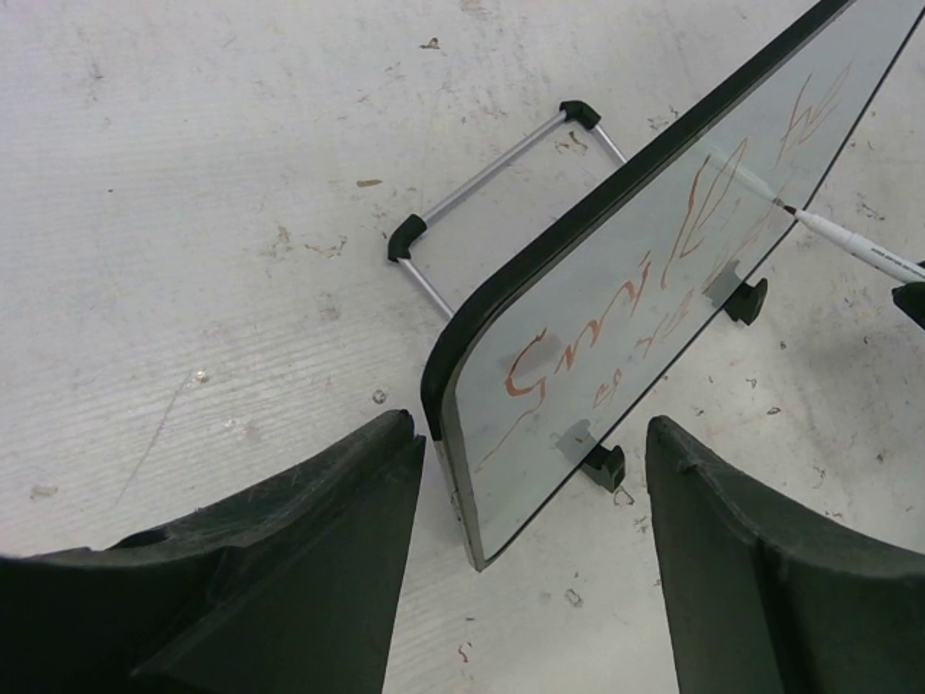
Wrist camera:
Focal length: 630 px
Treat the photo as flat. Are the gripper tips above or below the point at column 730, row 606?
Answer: Above
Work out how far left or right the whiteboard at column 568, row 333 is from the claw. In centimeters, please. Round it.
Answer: Right by 1 cm
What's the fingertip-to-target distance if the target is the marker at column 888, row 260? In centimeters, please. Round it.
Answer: Approx. 23 cm
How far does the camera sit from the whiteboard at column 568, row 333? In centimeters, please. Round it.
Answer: Approx. 16 cm
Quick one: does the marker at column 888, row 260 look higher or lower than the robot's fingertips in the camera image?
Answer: Higher
